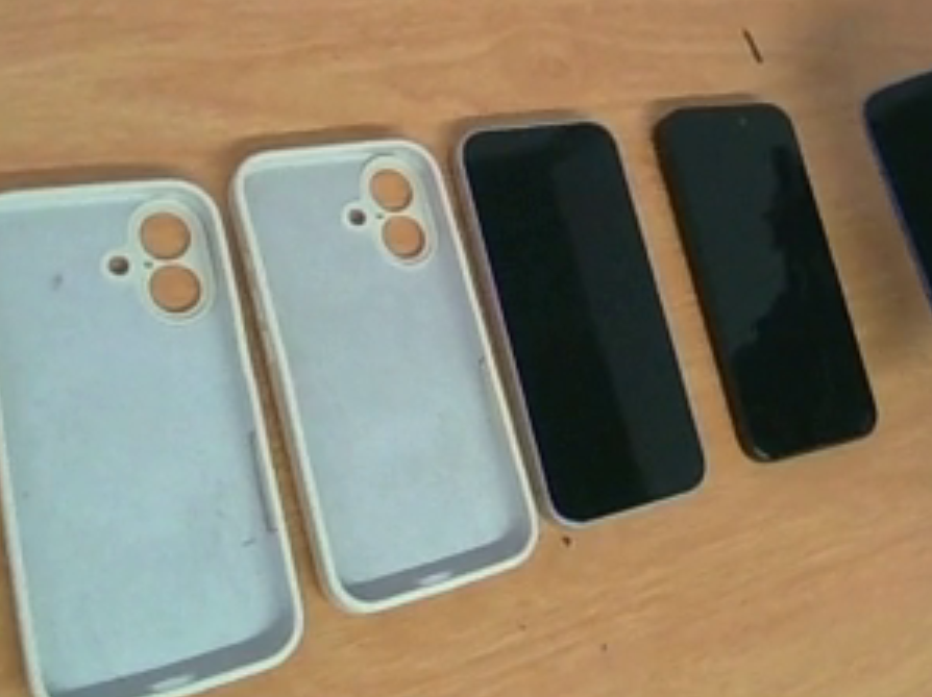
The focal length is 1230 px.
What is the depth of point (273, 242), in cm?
40.1
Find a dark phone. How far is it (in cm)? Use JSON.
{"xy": [548, 195], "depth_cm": 45.7}
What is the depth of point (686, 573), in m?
0.44
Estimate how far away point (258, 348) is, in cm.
39.0
